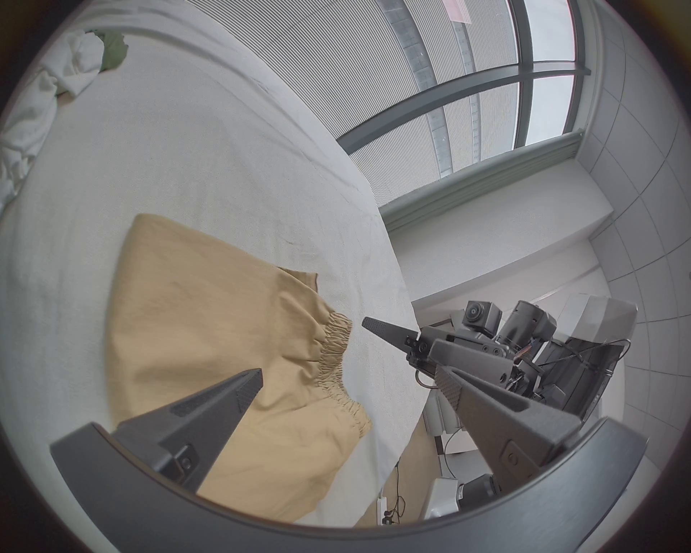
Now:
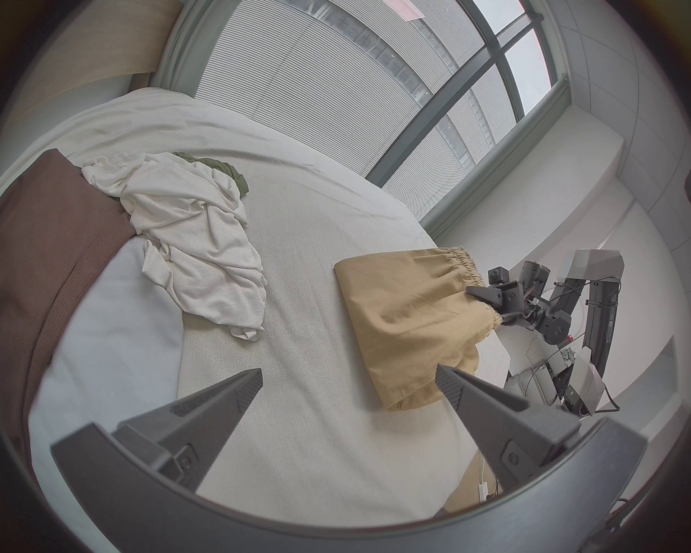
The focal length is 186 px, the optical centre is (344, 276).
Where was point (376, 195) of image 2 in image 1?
[334, 155]
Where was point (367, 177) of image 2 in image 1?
[337, 138]
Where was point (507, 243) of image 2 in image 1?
[458, 259]
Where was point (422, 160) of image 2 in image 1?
[401, 144]
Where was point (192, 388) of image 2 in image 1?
out of view
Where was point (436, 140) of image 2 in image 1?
[421, 130]
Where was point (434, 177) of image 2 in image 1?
[407, 168]
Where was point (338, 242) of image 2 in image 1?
[209, 152]
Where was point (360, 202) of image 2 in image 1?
[300, 143]
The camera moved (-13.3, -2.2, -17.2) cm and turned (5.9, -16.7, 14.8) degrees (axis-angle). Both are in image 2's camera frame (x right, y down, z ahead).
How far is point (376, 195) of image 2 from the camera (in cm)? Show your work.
In image 1: (334, 155)
Lens distortion: too large to triangulate
Estimated depth ~ 102.4 cm
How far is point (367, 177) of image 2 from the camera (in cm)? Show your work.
In image 1: (337, 138)
Lens distortion: too large to triangulate
Estimated depth ~ 140.0 cm
